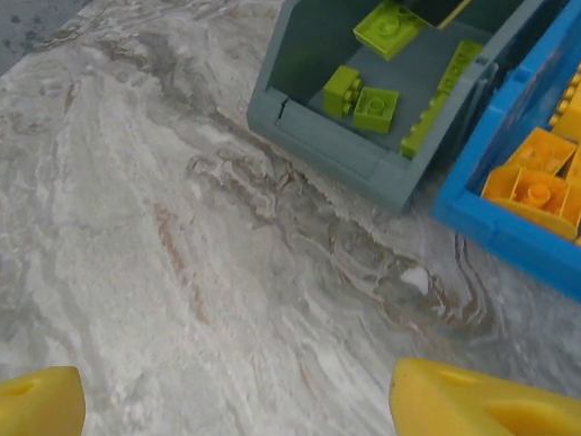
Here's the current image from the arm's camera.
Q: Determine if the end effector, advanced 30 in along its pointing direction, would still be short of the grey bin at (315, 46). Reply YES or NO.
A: NO
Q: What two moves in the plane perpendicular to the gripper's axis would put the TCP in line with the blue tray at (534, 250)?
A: right: 0.192 m; down: 0.066 m
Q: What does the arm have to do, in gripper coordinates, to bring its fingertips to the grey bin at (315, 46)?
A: right: 0.074 m; up: 0.043 m; forward: 0.339 m
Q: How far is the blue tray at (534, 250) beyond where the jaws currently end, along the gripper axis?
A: 0.171 m
